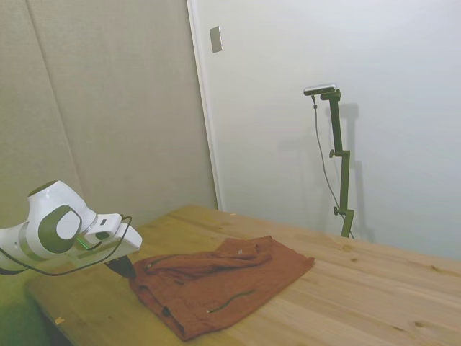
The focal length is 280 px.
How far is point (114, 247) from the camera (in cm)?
72.6
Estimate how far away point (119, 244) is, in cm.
71.9
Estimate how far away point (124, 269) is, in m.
0.78
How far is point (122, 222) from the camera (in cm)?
72.7
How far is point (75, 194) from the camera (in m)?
0.68
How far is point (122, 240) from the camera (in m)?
0.71
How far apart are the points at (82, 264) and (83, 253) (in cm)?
4.4
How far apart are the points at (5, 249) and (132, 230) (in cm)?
25.6
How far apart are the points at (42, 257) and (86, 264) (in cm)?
19.0
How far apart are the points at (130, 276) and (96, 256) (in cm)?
11.5
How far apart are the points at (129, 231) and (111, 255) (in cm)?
8.9
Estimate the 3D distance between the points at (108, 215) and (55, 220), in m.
0.15
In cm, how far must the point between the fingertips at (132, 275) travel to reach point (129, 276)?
0.9
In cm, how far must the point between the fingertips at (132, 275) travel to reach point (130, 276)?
1.5
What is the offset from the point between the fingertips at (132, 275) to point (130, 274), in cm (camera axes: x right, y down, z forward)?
0.3, -1.1, -2.0
